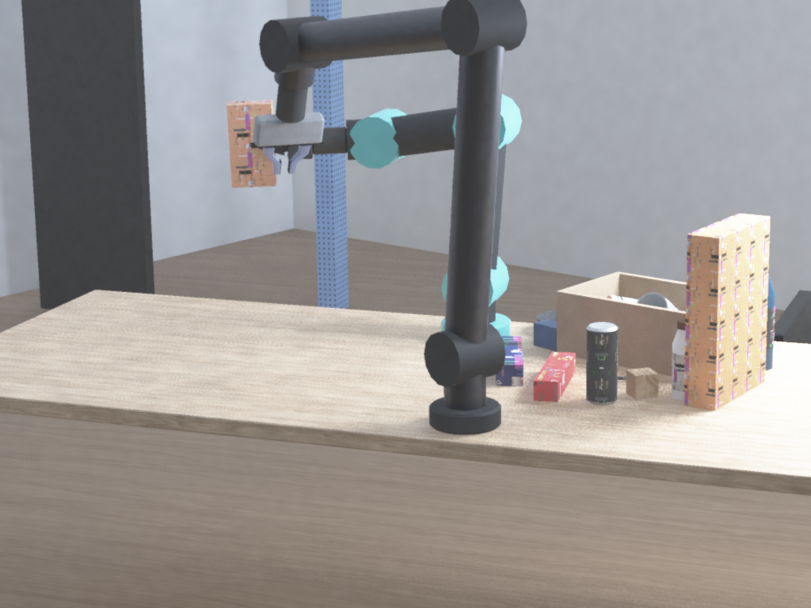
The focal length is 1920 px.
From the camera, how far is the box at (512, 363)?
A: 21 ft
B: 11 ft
B
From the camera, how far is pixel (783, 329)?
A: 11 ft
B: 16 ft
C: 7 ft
B
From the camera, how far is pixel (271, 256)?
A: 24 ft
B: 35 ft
A
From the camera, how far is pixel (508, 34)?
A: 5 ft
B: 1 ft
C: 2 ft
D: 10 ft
D
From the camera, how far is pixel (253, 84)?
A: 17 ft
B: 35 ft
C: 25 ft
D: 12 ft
C
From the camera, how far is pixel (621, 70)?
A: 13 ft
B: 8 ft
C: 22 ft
C
